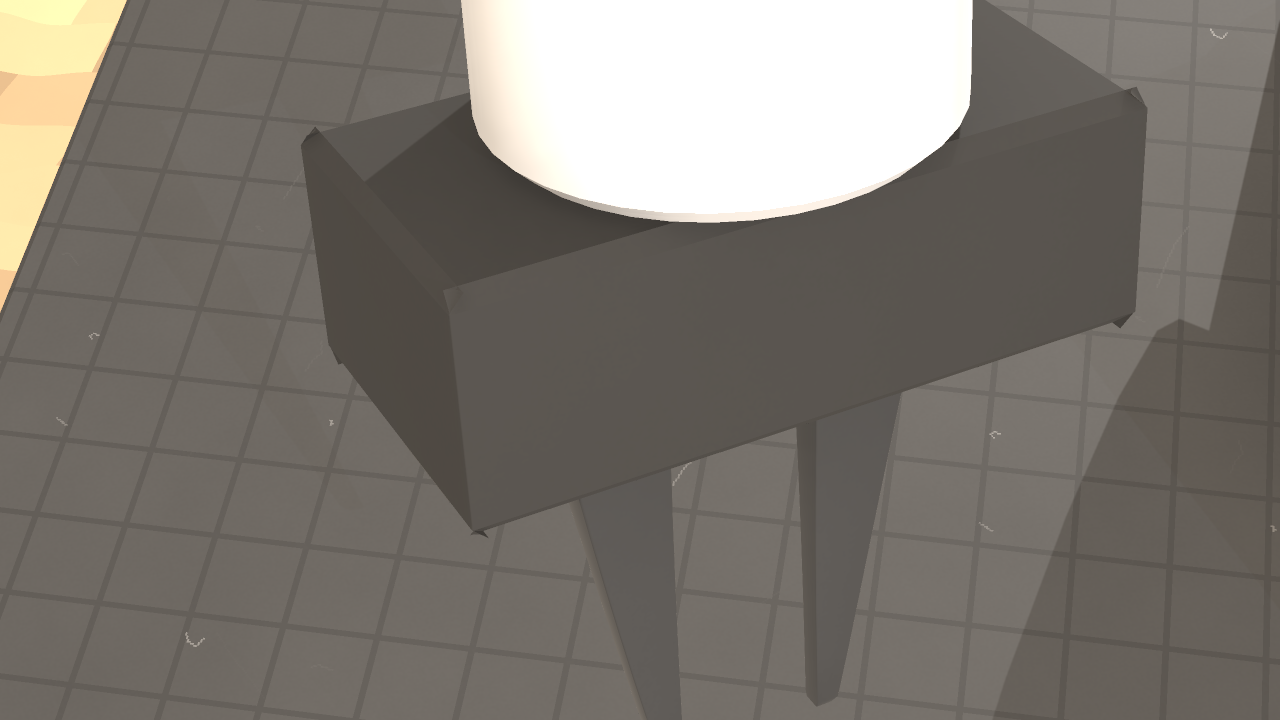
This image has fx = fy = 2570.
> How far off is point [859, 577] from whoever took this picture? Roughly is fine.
From the lens, point [859, 577] is about 40cm away.
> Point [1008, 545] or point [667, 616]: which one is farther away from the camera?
Between point [1008, 545] and point [667, 616], the greater distance from the camera belongs to point [1008, 545].
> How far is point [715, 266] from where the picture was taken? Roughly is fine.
The distance between the lens and point [715, 266] is 33cm.
